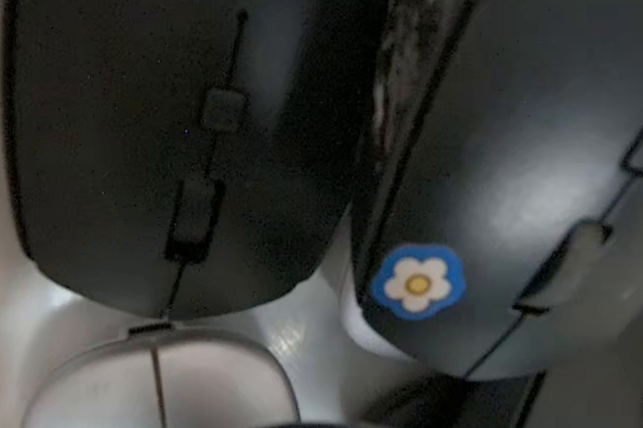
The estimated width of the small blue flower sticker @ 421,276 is 0.5 inches.
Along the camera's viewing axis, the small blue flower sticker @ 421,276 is 3.6 inches out.
